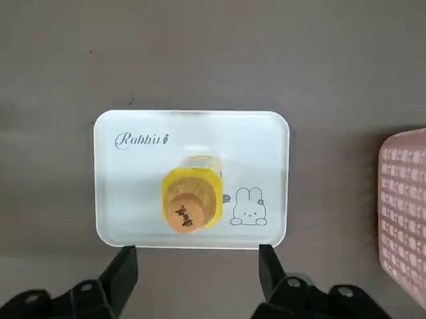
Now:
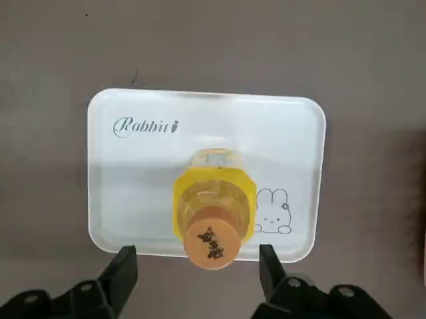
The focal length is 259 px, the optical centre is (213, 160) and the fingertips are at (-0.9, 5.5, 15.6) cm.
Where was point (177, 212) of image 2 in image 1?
[164, 202]
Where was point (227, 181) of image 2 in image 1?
[199, 178]
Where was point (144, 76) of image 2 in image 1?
[139, 98]
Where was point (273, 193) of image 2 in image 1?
[249, 191]
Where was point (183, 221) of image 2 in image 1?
[168, 207]
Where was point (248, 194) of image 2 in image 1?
[215, 187]
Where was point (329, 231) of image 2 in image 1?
[298, 222]
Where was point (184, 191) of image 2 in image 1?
[167, 186]
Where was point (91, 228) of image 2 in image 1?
[98, 227]
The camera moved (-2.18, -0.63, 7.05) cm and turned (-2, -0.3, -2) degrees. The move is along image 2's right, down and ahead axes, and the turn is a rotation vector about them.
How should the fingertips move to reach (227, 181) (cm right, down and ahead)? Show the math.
Same point in image 1: (199, 178)
Lens distortion: small
With the camera's turn undone = (199, 178) rotated by (2, 0.3, 2) degrees = (200, 168)
Shift in x = 200 - 227 = -27 px
Pixels from centre = 200 - 213 = -13 px
Depth = (focal length * move right - pixels from centre * move ahead) / shift = (259 * (-2.18) - (-13) * 7.05) / (-27) = (-564.62 - (-91.65)) / (-27) = -472.97 / (-27) = 17.5 cm
Right of the camera = (x - centre x) * depth / focal length = (227 - 213) * 17.5 / 259 = 0.9 cm
Down from the camera = (y - centre y) * depth / focal length = (181 - 160) * 17.5 / 259 = 1.4 cm
Offset = (right, down, depth) - fingertips = (0.9, 1.4, 17.5) - (-0.9, 5.5, 15.6) = (1.8, -4.1, 1.9) cm
Between the fingers? no
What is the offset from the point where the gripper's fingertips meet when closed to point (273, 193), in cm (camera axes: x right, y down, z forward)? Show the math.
Same point in image 1: (249, 191)
Lens distortion: small
With the camera's turn undone = (249, 191) rotated by (2, 0.3, 2) degrees = (249, 183)
Shift in x = 249 - 273 = -24 px
Pixels from centre = 249 - 213 = 36 px
Depth = (focal length * move right - pixels from centre * move ahead) / shift = (259 * (-2.18) - 36 * 7.05) / (-24) = (-564.62 - 253.8) / (-24) = -818.42 / (-24) = 34.1 cm
Right of the camera = (x - centre x) * depth / focal length = (273 - 213) * 34.1 / 259 = 7.9 cm
Down from the camera = (y - centre y) * depth / focal length = (193 - 160) * 34.1 / 259 = 4.3 cm
Offset = (right, down, depth) - fingertips = (7.9, 4.3, 34.1) - (-0.9, 5.5, 15.6) = (8.8, -1.2, 18.5) cm
Between the fingers? no
